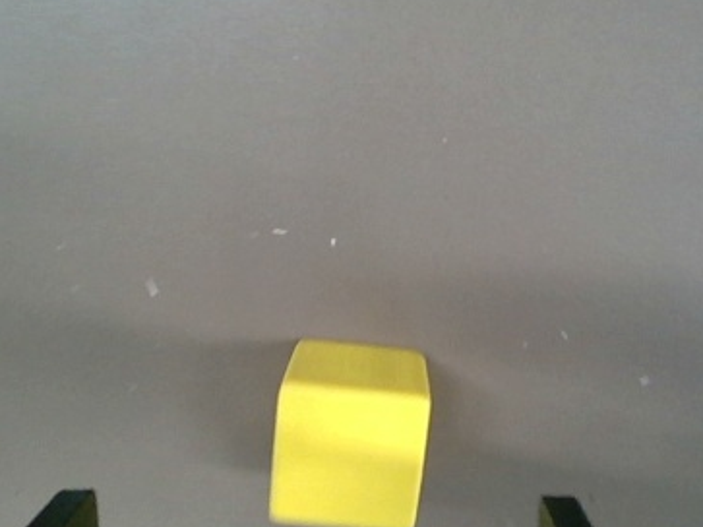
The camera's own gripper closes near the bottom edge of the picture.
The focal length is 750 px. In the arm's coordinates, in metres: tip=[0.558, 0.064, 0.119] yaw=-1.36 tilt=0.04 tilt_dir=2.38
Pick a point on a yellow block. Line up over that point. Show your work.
Yellow block: pixel (355, 402)
Spot straight below the gripper: (348, 387)
Offset right in the picture ≈ 0.002 m
Offset up in the picture ≈ -0.004 m
Picture right, in the arm's axes = (cos(yaw), sin(yaw)) = (cos(-1.36), sin(-1.36)) = (0.209, -0.978)
Picture up, in the arm's axes = (-sin(yaw), cos(yaw)) = (0.978, 0.209)
Move = offset right × picture right + offset up × picture up = 0.002 × (0.209, -0.978) + (-0.004) × (0.978, 0.209) = (-0.003, -0.003) m
Goal = tip + move = (0.558, 0.064) + (-0.003, -0.003) = (0.555, 0.061) m
Length of the move = √((-0.003)² + (-0.003)²) = 0.004 m
Lined up before the move (within 0.02 m)? 0.004 < 0.02, so yes
